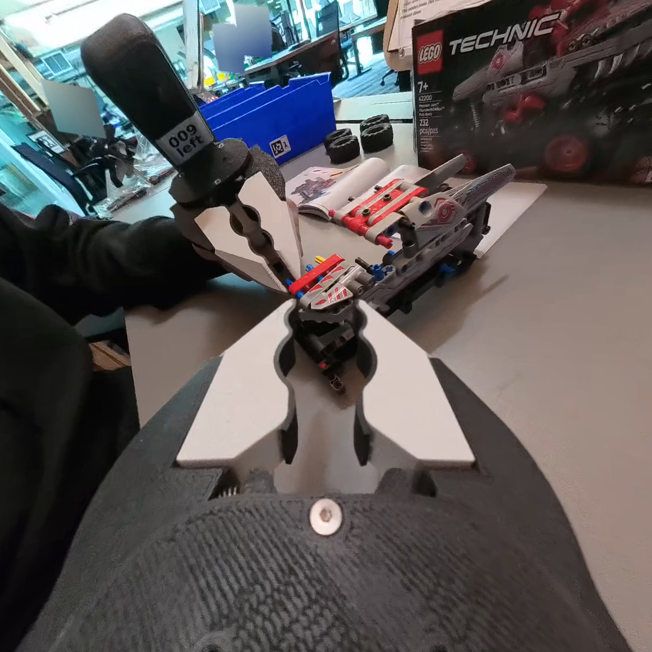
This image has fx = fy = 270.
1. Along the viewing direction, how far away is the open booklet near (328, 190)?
37.9 centimetres.
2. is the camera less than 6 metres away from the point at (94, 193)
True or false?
True.
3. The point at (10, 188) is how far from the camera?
373.8 centimetres.
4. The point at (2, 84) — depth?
327.5 centimetres.
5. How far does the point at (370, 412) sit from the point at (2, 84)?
581.3 centimetres.
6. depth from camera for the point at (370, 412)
7.4 centimetres.
